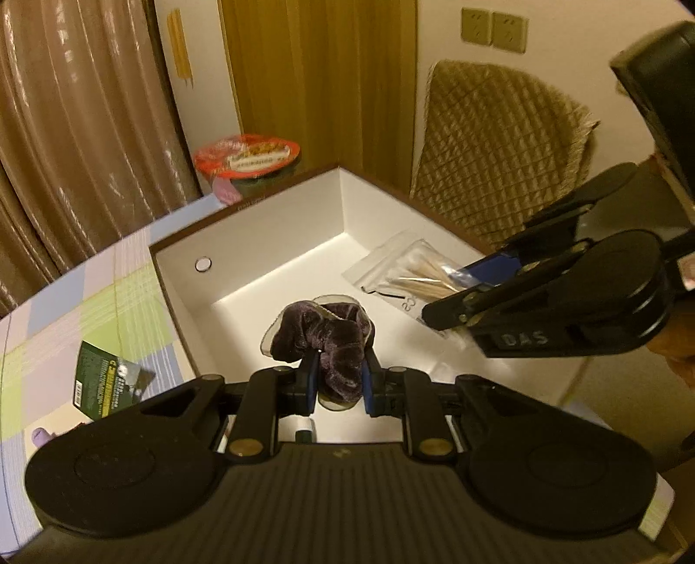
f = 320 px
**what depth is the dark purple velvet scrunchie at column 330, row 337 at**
5.9 in

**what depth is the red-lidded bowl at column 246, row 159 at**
18.3 in

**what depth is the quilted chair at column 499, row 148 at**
24.3 in

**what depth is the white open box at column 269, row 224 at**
14.9 in

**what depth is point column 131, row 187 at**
47.2 in

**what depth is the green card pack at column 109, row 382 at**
11.2 in

